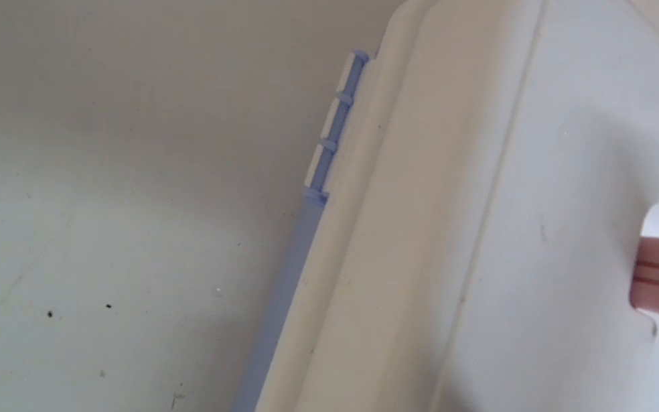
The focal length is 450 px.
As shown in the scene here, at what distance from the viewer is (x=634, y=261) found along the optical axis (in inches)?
3.97

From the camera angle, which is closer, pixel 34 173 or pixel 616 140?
pixel 616 140

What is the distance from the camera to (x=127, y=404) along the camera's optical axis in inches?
7.25

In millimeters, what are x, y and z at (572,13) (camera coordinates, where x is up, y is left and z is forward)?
(42, -56, 99)

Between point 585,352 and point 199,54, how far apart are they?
0.592 feet

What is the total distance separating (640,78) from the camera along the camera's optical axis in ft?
0.348

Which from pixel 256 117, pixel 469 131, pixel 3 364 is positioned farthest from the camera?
pixel 256 117

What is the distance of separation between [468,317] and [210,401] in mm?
146

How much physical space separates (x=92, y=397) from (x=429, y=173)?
6.21 inches

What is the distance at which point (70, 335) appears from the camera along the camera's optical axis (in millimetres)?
180

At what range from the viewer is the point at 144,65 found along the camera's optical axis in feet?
0.643

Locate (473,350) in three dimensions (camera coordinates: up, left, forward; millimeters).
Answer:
(-26, -28, 82)

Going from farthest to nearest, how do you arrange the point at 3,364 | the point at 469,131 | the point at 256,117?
1. the point at 256,117
2. the point at 3,364
3. the point at 469,131

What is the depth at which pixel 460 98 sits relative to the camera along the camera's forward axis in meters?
0.097

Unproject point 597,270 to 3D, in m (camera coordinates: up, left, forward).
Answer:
(-0.014, -0.063, 0.096)

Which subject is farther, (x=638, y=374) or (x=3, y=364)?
(x=3, y=364)

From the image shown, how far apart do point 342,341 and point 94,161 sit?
133 mm

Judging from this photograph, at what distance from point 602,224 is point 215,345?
0.158 m

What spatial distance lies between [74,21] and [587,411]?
0.211 m

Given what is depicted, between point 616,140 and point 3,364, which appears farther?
point 3,364

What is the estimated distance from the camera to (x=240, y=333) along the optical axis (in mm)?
200

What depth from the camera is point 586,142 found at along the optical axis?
9.8 centimetres

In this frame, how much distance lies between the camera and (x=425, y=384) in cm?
7.9
